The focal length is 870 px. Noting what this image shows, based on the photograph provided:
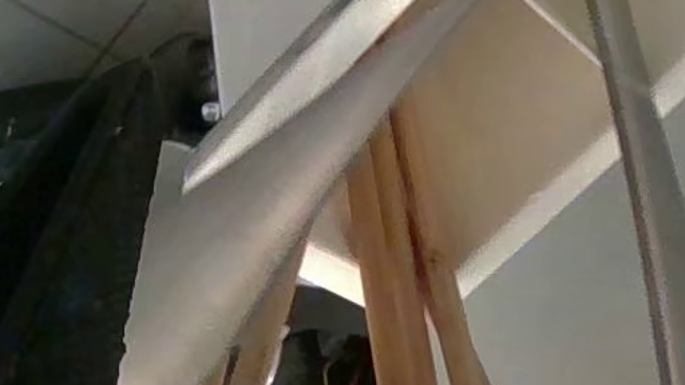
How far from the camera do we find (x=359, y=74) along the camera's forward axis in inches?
7.02

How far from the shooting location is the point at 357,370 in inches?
31.97

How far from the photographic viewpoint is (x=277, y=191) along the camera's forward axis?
0.590 ft

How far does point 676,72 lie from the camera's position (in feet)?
0.661

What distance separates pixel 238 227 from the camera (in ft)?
0.589

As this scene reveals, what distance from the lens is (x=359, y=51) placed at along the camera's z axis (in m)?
0.178
